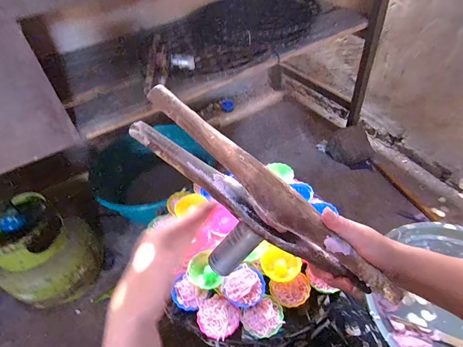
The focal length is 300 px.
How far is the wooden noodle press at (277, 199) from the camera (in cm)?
31.7
